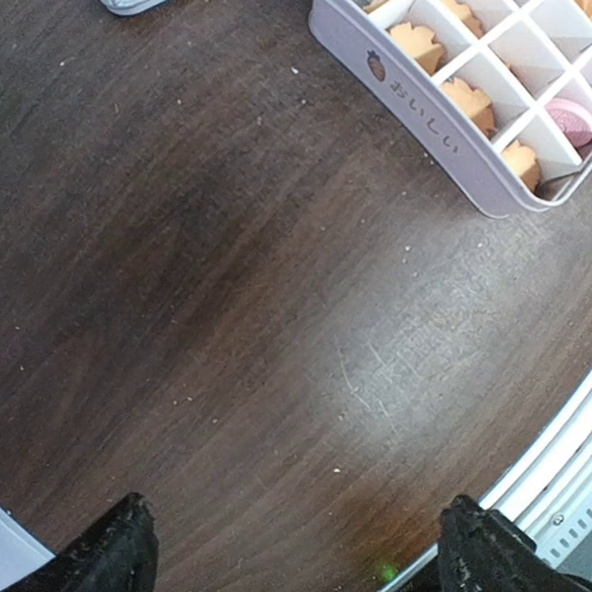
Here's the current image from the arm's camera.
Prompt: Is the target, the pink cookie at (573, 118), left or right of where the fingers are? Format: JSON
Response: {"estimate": "right"}

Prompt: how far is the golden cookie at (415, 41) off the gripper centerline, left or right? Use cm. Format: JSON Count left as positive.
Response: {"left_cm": -6.5}

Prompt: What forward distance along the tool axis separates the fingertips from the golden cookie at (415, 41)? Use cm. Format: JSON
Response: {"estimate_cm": 18.2}

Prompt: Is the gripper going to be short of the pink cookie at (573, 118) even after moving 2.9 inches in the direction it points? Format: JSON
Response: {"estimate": true}

